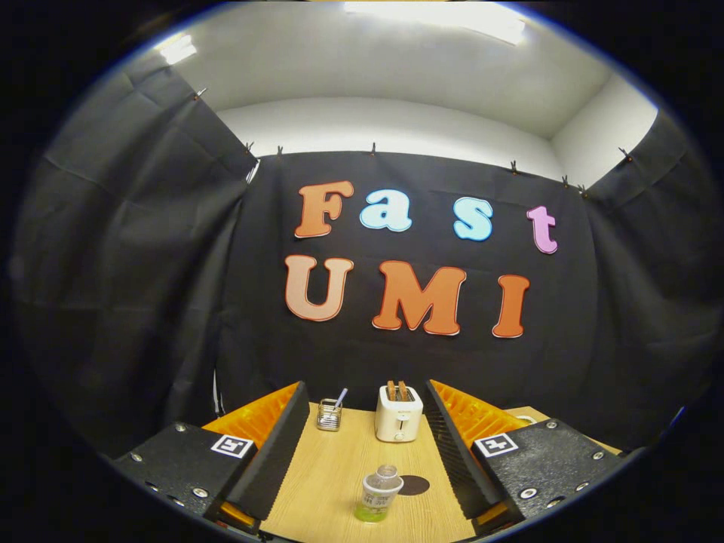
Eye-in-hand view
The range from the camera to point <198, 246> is 852mm.
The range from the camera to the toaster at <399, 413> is 538mm.
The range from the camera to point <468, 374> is 817mm.
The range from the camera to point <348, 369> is 879mm.
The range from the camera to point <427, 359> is 850mm.
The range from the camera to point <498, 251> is 935mm.
